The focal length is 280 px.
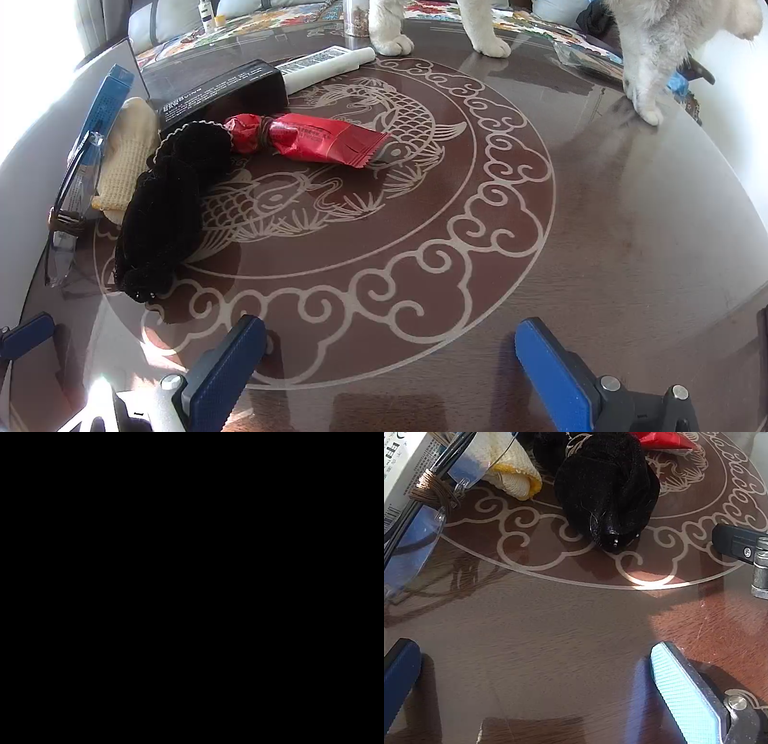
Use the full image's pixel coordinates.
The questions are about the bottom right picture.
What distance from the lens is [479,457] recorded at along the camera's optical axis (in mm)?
121

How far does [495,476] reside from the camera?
5.45 inches

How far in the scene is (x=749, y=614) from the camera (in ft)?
0.470

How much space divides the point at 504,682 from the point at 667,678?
0.067m

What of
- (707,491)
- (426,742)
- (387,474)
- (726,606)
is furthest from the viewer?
(707,491)

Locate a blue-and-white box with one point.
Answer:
(426, 441)

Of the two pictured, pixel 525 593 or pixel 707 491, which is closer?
pixel 525 593

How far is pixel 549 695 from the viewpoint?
0.359 feet

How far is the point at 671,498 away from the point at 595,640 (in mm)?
124

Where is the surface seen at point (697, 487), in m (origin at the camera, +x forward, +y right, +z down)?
(0.201, 0.102, -0.079)

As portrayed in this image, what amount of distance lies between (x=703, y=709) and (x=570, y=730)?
0.178 ft

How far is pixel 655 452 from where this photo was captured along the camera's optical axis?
0.220 metres

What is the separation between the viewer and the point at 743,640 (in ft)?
0.438

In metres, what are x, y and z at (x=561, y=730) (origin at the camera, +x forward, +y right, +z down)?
(0.102, -0.004, 0.058)

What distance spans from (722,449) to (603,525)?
0.766ft

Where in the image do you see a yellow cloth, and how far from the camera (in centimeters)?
[511, 468], 13.0 centimeters

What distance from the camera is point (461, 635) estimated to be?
0.383 feet

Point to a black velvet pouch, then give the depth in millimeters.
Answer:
[603, 485], 132 millimeters

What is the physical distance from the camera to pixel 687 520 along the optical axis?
0.177 m
